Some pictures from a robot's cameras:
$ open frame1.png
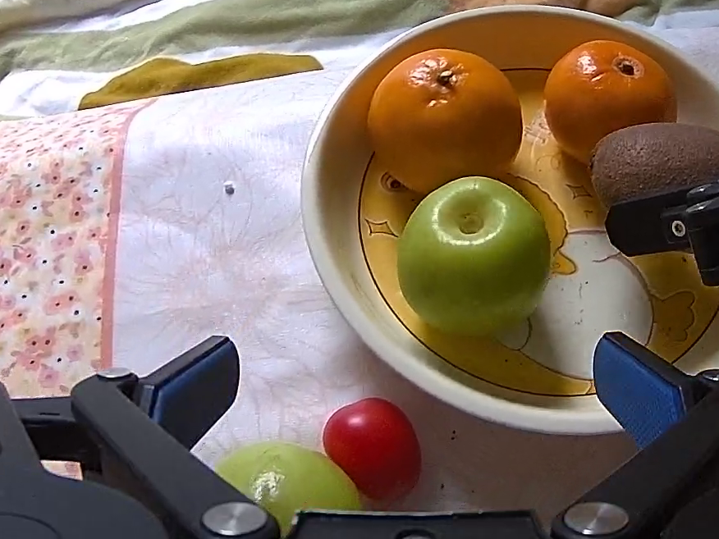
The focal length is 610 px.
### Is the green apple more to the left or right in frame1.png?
right

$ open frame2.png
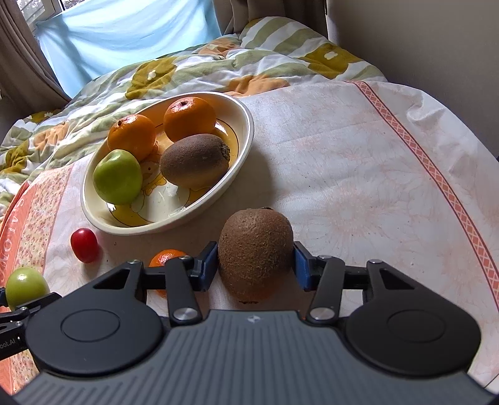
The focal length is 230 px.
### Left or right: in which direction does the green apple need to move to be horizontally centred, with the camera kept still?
right

